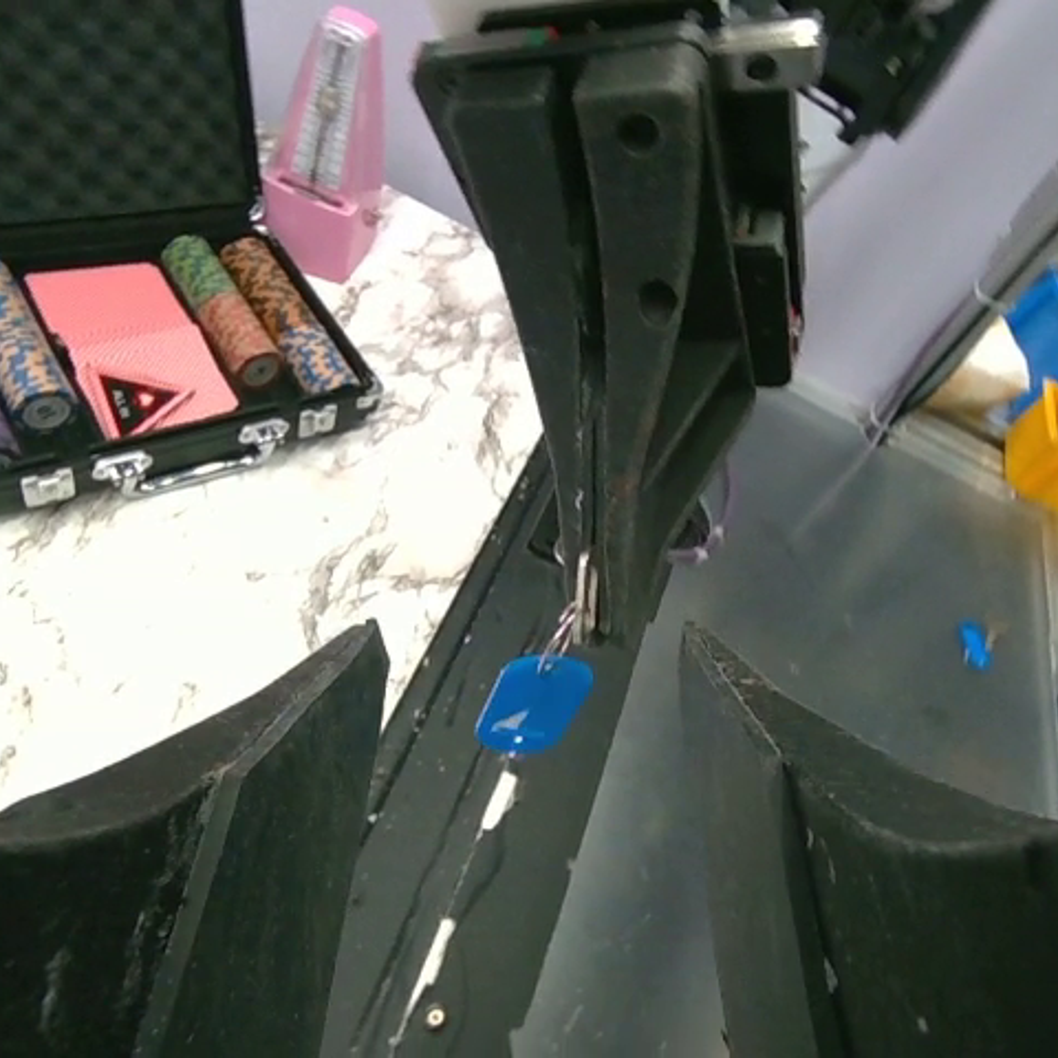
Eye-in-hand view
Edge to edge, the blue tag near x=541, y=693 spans 20 mm.
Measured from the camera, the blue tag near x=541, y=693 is 200 mm away.
